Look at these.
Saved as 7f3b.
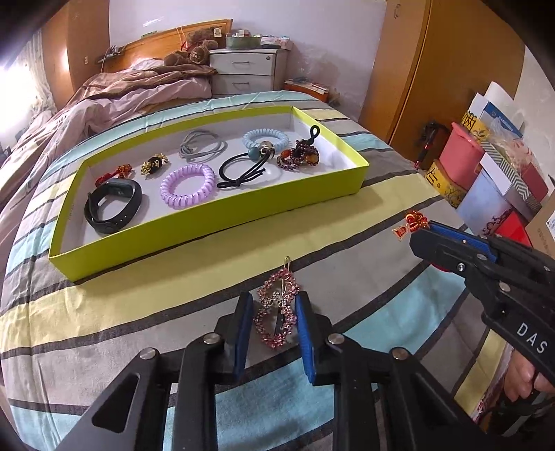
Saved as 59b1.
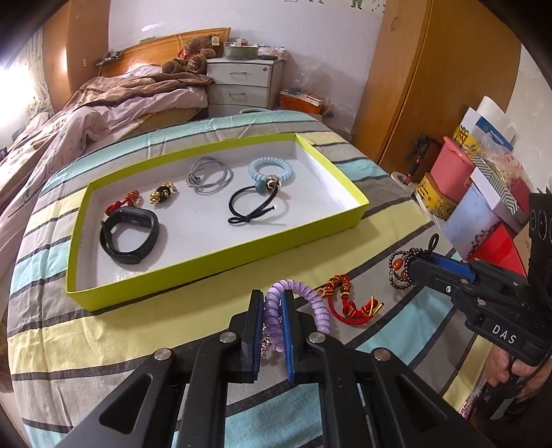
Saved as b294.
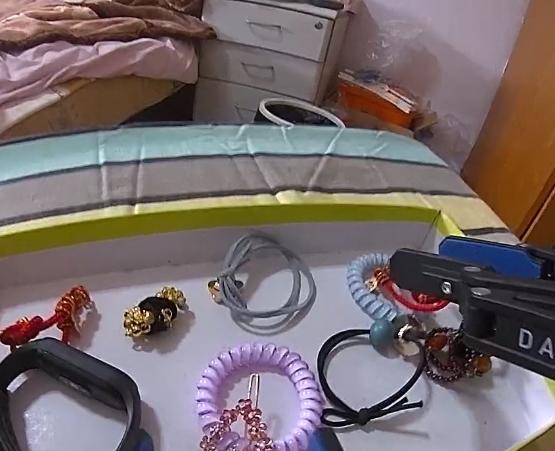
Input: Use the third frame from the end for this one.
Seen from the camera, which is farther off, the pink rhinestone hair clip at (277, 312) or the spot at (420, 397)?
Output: the pink rhinestone hair clip at (277, 312)
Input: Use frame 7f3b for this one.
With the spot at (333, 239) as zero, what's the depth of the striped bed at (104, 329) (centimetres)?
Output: -5.9cm
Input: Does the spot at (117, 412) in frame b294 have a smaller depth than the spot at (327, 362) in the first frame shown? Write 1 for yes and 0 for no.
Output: 0
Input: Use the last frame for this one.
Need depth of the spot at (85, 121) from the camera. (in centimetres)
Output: 85.2cm
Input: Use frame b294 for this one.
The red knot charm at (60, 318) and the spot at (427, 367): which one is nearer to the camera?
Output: the red knot charm at (60, 318)
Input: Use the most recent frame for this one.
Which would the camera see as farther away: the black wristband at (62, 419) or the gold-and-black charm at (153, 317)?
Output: the gold-and-black charm
